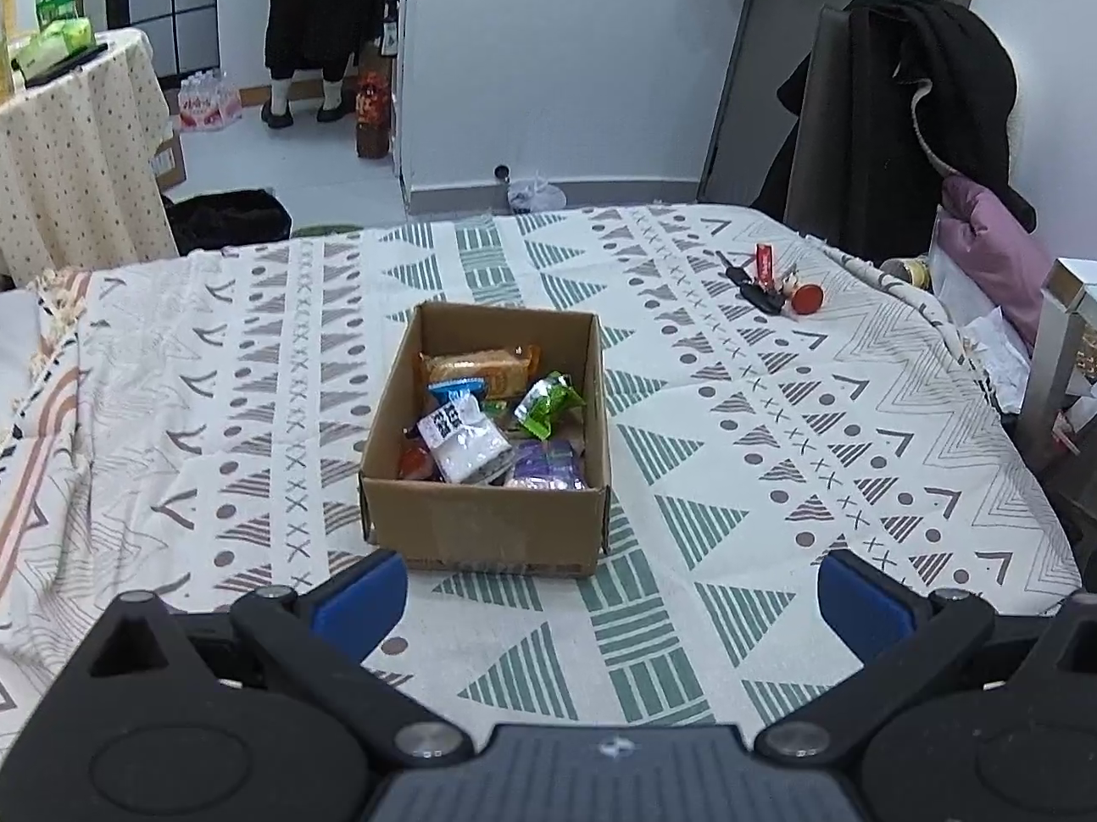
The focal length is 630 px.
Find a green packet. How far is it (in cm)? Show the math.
Location: (549, 403)
Edges: (519, 429), (572, 384)
Apparent span = √((572 - 519)² + (429 - 384)²) = 70 px
Physical span ≈ 5.6 cm
Distance from the camera = focal length · physical span / apparent span = 630 · 5.6 / 70 = 50.4 cm
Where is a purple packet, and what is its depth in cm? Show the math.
Location: (547, 465)
Edges: (514, 464), (579, 465)
Apparent span = √((579 - 514)² + (465 - 464)²) = 65 px
Physical span ≈ 4.4 cm
Distance from the camera = focal length · physical span / apparent span = 630 · 4.4 / 65 = 42.6 cm
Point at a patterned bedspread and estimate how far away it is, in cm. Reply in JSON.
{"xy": [790, 449], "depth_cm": 56.4}
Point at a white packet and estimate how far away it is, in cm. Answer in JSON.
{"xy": [464, 438], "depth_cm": 42.8}
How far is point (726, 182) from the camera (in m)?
1.807
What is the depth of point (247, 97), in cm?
208.7
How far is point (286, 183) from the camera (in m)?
1.731
